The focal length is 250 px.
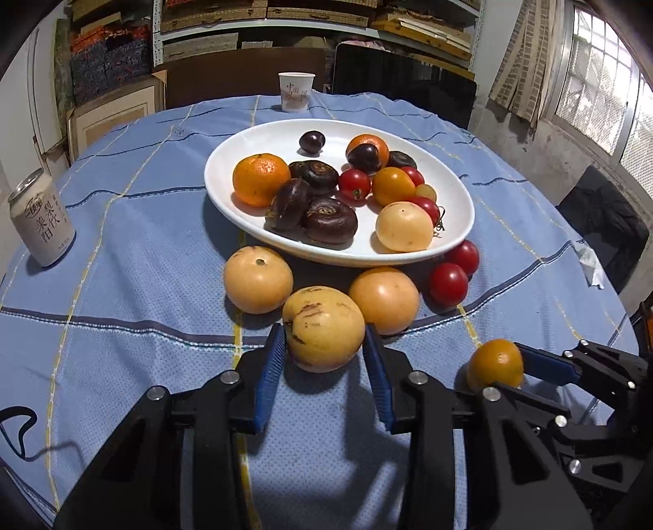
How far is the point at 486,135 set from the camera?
4.177 feet

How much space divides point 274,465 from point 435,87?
1.707 metres

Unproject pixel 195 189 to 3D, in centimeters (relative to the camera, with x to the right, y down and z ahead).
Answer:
(-13.2, -8.2, 22.7)

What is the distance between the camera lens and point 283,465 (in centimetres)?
9.3

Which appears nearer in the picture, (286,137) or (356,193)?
(356,193)

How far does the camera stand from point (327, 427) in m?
0.110

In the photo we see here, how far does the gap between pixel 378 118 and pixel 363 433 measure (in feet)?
1.797

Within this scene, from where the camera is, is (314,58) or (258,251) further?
(314,58)

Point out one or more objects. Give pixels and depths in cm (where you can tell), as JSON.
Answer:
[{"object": "paper cup", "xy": [296, 92], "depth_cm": 39.6}, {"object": "round table", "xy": [123, 228], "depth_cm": 17.5}, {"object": "drink can", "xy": [42, 218]}, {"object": "tablecloth", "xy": [123, 285], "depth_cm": 14.1}, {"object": "blemished yellow passion fruit", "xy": [323, 328], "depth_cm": 10.3}, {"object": "white oval plate", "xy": [457, 192], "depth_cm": 22.6}]

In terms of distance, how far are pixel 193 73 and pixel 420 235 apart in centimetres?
134.6

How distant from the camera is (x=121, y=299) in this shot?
137 millimetres

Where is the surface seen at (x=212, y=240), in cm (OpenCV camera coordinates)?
(-8.7, -2.3, 18.5)

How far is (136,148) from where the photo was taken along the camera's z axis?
0.991 ft

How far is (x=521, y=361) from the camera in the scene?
0.103 metres

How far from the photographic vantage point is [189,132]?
0.335 meters

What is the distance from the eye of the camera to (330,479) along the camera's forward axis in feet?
0.296

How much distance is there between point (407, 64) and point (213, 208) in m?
1.432

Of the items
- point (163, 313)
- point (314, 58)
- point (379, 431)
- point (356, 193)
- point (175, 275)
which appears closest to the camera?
point (379, 431)
